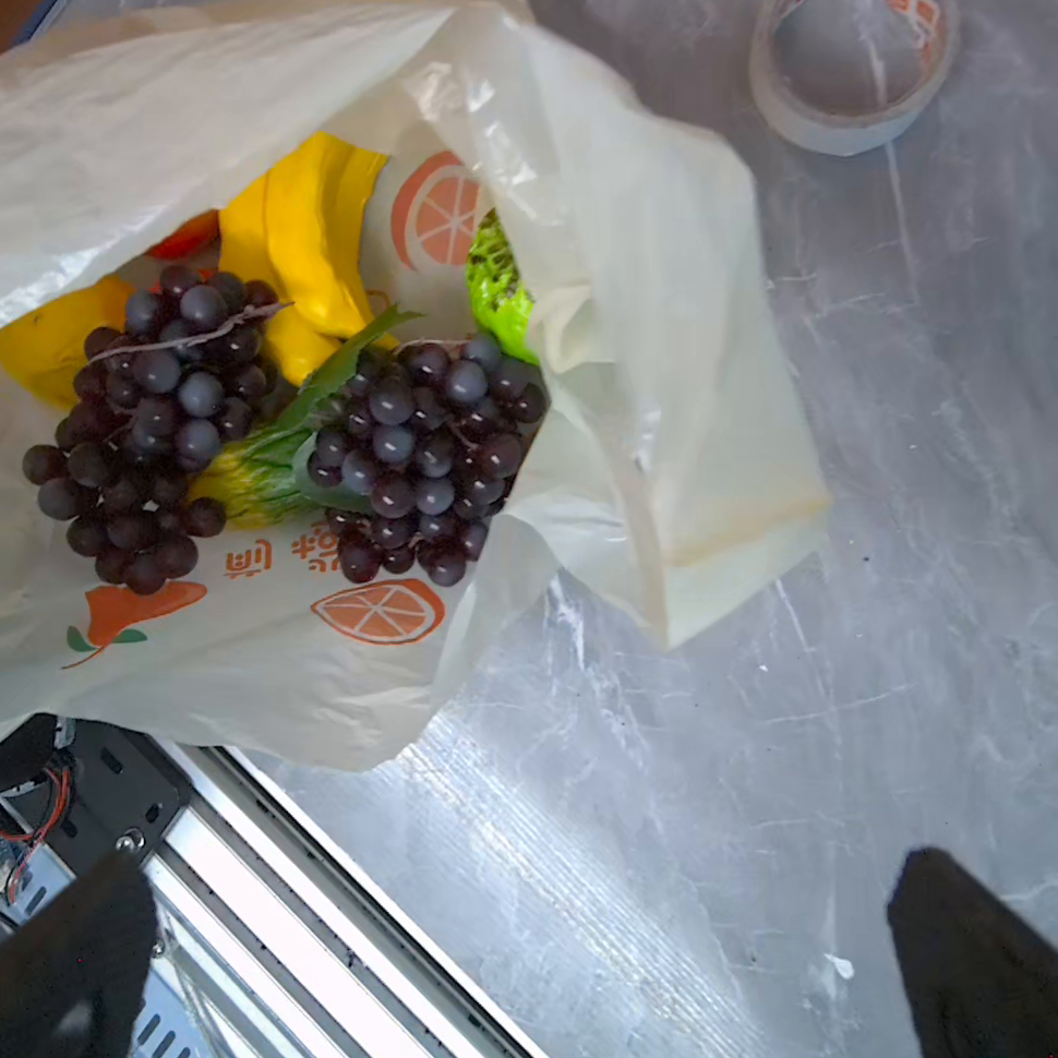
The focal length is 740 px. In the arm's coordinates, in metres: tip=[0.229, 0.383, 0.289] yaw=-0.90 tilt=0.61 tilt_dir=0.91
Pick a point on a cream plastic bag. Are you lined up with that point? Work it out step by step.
Cream plastic bag: at (77, 128)
Going straight down, the gripper lands at: (615, 649)
Gap right in the image ≈ -0.130 m
Gap up in the image ≈ 0.147 m
Image right, in the arm's axes = (cos(yaw), sin(yaw)) = (cos(-0.90), sin(-0.90)) = (0.622, -0.783)
Image up, in the arm's axes = (-sin(yaw), cos(yaw)) = (0.783, 0.622)
Move = gap right × image right + gap up × image up = -0.130 × (0.622, -0.783) + 0.147 × (0.783, 0.622) = (0.034, 0.193) m
New position = tip + move = (0.229, 0.383) + (0.034, 0.193) = (0.263, 0.576) m
Length of the move = √(0.034² + 0.193²) = 0.196 m
Lined up (within 0.02 m)? 0.196 ≥ 0.02, so no
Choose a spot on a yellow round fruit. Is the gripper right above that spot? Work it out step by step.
Yellow round fruit: at (52, 337)
Going straight down, the gripper lands at: (615, 649)
Gap right in the image ≈ -0.263 m
Gap up in the image ≈ 0.141 m
Image right, in the arm's axes = (cos(yaw), sin(yaw)) = (cos(-0.90), sin(-0.90)) = (0.622, -0.783)
Image up, in the arm's axes = (-sin(yaw), cos(yaw)) = (0.783, 0.622)
Move = gap right × image right + gap up × image up = -0.263 × (0.622, -0.783) + 0.141 × (0.783, 0.622) = (-0.053, 0.294) m
New position = tip + move = (0.229, 0.383) + (-0.053, 0.294) = (0.176, 0.677) m
Length of the move = √((-0.053)² + 0.294²) = 0.299 m
Lined up (within 0.02 m)? 0.299 ≥ 0.02, so no
